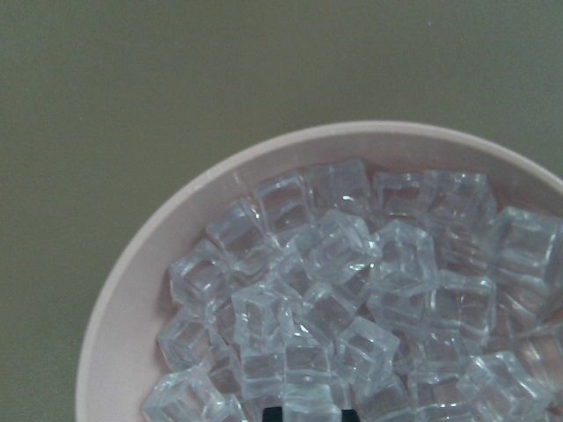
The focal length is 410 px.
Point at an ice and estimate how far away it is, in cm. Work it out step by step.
Location: (339, 185)
Edges: (309, 196), (369, 185)
Apparent size = √((369 − 309)² + (196 − 185)²) = 61 px
Actual size ≈ 2.5 cm
Depth = focal length × actual size ÷ apparent size = 410 × 2.5 ÷ 61 = 16.8 cm
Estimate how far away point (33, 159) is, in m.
0.232
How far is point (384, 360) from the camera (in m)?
0.180
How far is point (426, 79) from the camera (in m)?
0.219
